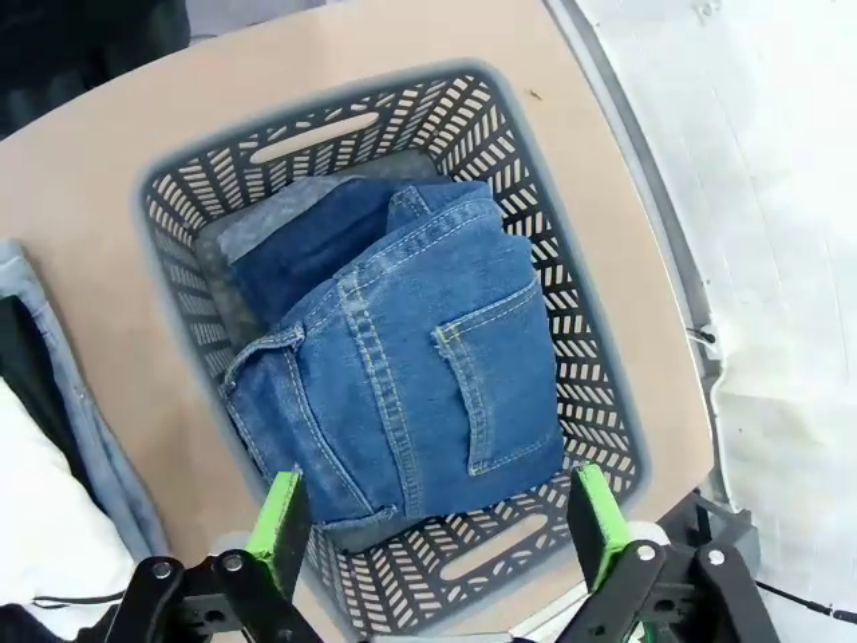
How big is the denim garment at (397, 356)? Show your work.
Real span ≈ 18.1 cm
Opposite edges: (223, 390), (548, 327)
Span in pixels = sqrt((548 - 223)^2 + (390 - 327)^2) = 331 px
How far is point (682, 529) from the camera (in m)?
1.488
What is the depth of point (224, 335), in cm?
31.2
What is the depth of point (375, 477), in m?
0.261
